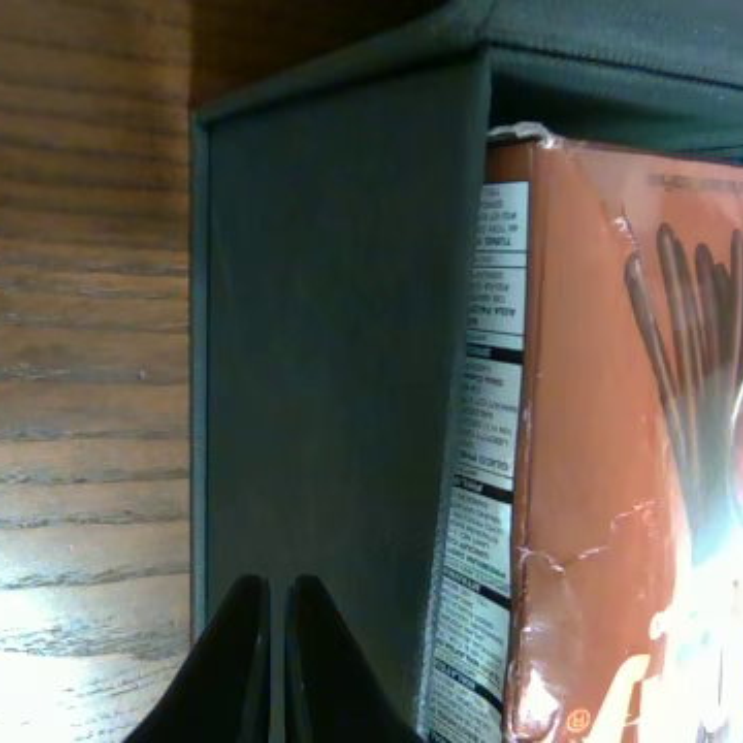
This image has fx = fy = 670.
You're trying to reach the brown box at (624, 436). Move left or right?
right

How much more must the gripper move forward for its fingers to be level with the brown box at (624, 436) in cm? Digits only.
0.5

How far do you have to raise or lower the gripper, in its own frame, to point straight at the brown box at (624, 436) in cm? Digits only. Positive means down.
-2.5

